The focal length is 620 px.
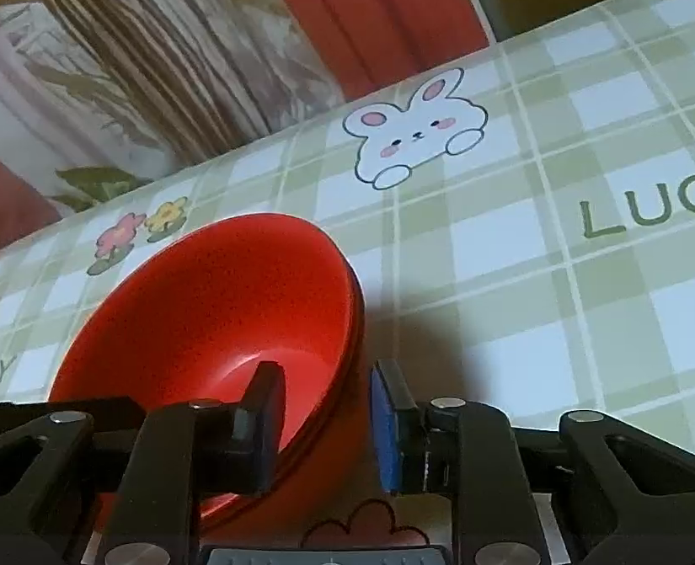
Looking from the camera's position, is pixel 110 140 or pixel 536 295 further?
pixel 110 140

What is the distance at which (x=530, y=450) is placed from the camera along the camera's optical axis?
0.089 metres

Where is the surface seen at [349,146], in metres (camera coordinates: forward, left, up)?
(0.333, -0.001, 0.073)

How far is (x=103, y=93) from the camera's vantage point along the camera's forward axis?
42.0cm

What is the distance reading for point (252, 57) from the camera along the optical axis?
0.395 metres

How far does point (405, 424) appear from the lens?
0.102m

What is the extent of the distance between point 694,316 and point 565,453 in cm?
11.9

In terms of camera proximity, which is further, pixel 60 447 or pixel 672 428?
pixel 672 428

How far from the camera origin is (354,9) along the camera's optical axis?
1.181 ft

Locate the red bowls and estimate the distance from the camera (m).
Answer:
[227,312], 0.208 m

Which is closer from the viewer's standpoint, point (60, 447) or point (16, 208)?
point (60, 447)

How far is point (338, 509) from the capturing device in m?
0.194

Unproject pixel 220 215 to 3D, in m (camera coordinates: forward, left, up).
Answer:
(0.347, 0.071, 0.037)

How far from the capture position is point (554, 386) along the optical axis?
0.614 ft

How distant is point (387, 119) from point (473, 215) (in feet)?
0.351

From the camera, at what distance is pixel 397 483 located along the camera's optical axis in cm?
10.1

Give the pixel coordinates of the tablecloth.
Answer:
(690, 312)

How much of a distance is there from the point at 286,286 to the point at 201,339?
39 millimetres

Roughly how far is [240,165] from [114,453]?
30.9 cm
